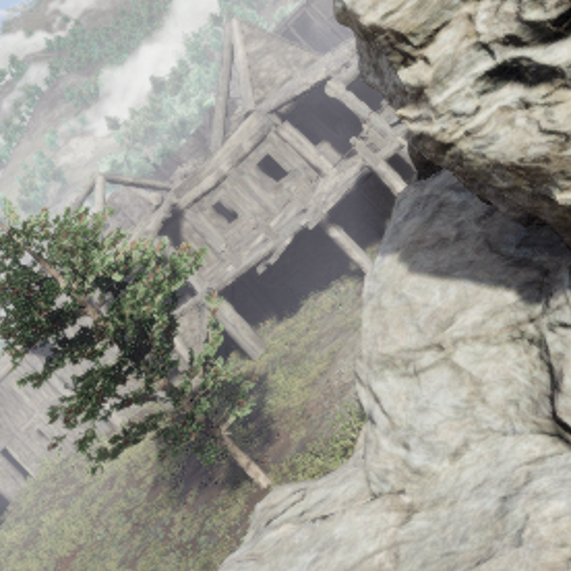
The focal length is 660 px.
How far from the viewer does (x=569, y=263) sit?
657 centimetres

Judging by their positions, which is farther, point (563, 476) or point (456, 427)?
point (456, 427)

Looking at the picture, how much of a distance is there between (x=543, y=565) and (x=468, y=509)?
1262 mm

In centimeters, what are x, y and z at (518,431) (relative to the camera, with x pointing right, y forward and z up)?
(208, 690, -136)

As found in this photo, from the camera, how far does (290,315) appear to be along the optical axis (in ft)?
74.7

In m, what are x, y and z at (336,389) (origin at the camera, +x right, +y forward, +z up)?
(0.95, 15.27, -2.28)

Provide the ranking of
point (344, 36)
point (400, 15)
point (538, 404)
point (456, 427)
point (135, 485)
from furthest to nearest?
point (344, 36) → point (135, 485) → point (456, 427) → point (538, 404) → point (400, 15)

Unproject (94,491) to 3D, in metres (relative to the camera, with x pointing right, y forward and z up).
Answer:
(-7.30, 24.23, -7.75)

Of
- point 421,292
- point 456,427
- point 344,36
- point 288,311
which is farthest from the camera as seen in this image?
point 344,36

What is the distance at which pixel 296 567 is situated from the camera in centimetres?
747

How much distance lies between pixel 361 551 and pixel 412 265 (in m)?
3.23

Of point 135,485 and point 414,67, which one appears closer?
point 414,67

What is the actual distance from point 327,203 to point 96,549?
463 inches

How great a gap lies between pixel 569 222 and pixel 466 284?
1.89 meters

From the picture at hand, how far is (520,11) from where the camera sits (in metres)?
5.09

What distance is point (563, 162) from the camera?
5238mm

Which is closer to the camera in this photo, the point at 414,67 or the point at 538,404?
the point at 414,67

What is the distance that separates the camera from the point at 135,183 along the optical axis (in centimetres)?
2998

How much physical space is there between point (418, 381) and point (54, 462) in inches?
1117

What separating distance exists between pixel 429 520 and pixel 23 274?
8.71 m

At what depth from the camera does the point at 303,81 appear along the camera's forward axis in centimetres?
1988

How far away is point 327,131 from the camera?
23.0 metres

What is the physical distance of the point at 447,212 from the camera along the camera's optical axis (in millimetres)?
8308
